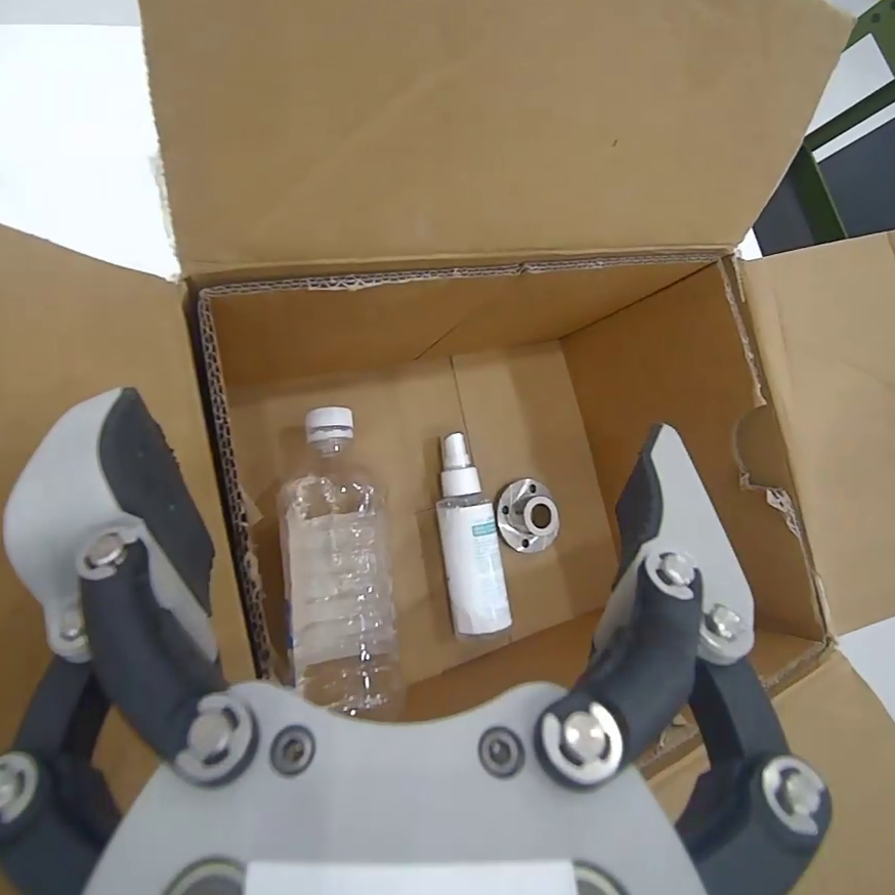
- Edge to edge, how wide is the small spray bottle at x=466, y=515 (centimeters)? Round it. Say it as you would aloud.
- Four centimetres
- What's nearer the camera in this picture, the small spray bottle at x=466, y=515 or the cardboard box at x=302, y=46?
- The cardboard box
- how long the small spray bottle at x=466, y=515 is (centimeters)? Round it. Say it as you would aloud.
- Thirteen centimetres
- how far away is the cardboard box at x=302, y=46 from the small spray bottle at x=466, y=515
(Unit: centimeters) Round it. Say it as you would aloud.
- Twenty-six centimetres
